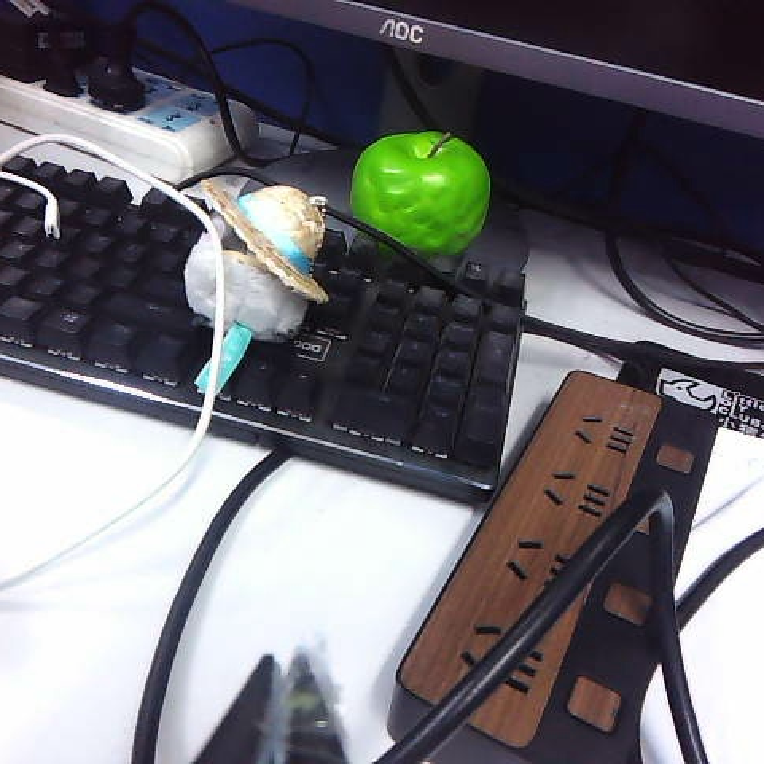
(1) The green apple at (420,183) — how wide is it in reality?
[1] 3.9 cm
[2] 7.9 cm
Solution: [2]
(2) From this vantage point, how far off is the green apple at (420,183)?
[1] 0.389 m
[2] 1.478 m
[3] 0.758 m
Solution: [1]
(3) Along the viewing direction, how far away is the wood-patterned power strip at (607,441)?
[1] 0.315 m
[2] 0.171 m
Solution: [1]
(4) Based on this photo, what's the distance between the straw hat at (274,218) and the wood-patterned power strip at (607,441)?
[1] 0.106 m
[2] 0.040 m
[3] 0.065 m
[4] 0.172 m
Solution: [4]
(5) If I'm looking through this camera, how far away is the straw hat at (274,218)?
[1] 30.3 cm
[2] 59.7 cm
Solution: [1]
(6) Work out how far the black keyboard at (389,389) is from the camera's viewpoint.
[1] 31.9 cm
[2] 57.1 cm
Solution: [1]
